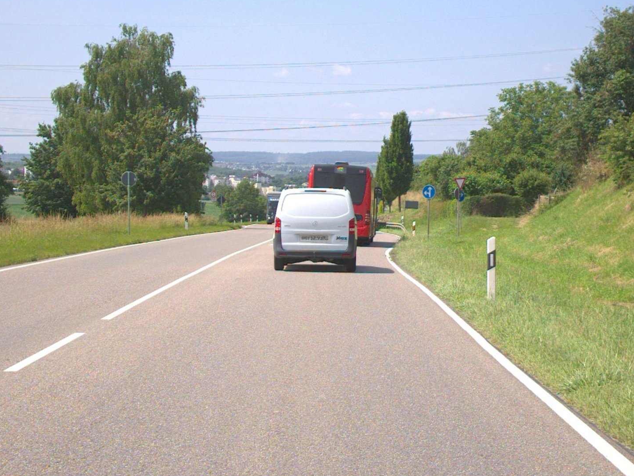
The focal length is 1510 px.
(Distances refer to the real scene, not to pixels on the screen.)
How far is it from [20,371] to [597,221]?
32.6 meters

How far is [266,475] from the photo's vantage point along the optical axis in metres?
8.41

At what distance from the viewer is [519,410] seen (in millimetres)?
11149

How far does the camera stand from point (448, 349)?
15.7 meters

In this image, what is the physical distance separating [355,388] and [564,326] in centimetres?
509

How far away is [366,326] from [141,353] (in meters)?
4.45

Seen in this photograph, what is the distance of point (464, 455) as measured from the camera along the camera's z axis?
29.8 feet

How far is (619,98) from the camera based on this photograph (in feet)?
258

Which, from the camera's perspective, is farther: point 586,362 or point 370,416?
point 586,362

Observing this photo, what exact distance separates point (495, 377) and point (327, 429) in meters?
3.58

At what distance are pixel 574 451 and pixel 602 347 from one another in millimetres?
4782

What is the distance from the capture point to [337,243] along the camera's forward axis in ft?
108

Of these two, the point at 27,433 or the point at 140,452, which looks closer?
the point at 140,452

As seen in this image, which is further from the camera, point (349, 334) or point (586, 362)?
point (349, 334)

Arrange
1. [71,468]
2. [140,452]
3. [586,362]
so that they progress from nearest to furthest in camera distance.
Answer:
[71,468] < [140,452] < [586,362]

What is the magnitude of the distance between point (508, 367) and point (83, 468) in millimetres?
6437

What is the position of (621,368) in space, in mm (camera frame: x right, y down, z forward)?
(2502, 1067, 12394)

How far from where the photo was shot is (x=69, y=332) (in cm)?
1695

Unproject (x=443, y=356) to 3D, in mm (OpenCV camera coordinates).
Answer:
(1261, 1177, 15114)

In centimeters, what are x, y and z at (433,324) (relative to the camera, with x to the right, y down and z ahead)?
(149, 109, 1921)

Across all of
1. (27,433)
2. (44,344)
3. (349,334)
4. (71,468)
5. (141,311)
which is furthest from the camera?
(141,311)

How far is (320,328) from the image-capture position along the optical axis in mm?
18193

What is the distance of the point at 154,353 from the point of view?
1488 centimetres
